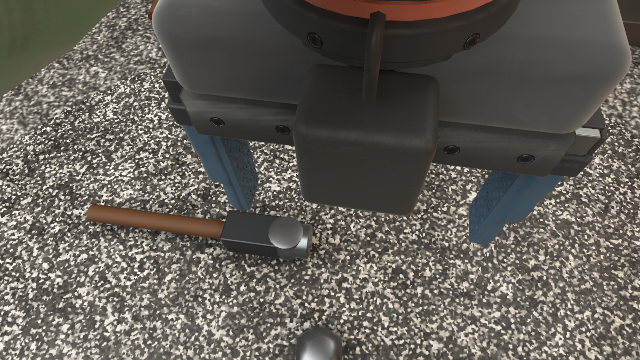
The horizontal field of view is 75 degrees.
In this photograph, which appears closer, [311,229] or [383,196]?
[383,196]

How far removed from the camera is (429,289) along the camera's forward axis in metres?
0.44

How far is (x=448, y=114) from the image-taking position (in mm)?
108

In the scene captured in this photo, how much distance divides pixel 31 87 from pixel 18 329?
0.34 m

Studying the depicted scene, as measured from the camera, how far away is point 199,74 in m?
0.11

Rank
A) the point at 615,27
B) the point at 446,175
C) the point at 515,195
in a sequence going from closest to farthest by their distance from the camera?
1. the point at 615,27
2. the point at 515,195
3. the point at 446,175

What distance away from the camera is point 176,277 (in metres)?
0.45

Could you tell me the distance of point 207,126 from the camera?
13.3 cm

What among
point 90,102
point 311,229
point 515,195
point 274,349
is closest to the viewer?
point 515,195

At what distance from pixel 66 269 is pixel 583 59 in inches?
19.90

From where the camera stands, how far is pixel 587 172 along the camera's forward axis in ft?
1.66

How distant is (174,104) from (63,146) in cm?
47.6

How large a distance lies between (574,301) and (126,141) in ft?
1.79

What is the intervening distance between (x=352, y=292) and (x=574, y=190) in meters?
0.29

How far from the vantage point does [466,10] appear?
0.259 feet

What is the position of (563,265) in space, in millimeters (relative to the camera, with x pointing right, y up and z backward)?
(259, -91, -448)

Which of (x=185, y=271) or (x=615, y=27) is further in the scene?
(x=185, y=271)

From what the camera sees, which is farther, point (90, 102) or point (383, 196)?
point (90, 102)

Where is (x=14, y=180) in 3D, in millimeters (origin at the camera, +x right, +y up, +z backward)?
(-371, -1, -511)

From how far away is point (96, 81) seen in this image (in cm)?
59.1

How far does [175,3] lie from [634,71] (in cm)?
68.7

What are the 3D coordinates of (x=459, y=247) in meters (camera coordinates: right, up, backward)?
(0.152, -0.074, -0.460)

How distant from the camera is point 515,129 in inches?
4.44
